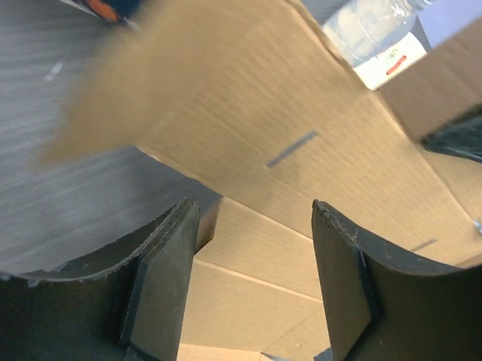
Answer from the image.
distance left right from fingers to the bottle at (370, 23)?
11.1 centimetres to the right
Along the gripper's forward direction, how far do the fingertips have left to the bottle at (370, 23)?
22.2 centimetres
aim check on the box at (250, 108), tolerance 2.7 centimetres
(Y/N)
N
